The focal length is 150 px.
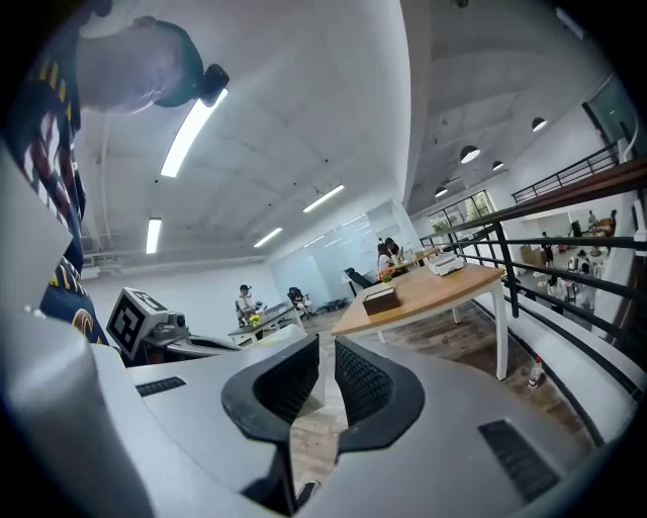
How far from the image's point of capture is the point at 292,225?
5304 millimetres

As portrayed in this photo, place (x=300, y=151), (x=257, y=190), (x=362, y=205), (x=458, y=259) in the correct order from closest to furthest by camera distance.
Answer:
(x=458, y=259), (x=300, y=151), (x=257, y=190), (x=362, y=205)

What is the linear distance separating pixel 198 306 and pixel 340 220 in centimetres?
477.8

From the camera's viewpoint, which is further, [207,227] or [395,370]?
[207,227]

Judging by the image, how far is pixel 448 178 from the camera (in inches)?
175.16

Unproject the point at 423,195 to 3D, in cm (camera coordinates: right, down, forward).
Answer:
(375.2, -250.8, 500.7)

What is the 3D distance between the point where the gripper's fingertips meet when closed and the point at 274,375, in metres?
0.050

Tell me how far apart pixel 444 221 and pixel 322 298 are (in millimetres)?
5646

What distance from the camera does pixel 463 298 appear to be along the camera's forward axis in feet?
1.869

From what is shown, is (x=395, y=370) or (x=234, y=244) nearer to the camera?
(x=395, y=370)

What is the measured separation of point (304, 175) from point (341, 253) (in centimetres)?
243.9

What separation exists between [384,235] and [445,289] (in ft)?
12.597

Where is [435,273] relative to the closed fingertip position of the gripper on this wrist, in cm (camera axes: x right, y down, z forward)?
(83.6, 4.1, 89.7)

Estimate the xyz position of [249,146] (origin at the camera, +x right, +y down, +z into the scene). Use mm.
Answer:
(-1399, -2120, 2250)

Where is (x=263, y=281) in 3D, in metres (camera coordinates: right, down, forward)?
(-2.314, 0.774, 5.457)

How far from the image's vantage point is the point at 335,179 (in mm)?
4089

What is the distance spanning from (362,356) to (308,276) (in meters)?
5.099

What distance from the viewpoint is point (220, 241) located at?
4.401 m

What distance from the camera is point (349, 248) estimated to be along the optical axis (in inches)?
177.57

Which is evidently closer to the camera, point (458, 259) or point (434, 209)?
point (458, 259)

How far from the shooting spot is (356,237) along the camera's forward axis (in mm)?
4415

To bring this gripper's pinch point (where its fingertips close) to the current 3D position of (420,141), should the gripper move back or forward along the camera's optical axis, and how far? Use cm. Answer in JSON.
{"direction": "forward", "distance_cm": 138.4}

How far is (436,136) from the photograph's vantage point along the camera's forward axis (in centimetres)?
250.4

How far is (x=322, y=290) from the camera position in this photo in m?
4.910

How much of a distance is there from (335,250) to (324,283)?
3.725 feet

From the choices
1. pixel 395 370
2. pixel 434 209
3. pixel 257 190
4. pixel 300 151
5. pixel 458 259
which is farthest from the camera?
pixel 434 209

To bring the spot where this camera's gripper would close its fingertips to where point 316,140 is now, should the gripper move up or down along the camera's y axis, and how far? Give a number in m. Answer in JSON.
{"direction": "up", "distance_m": 2.564}
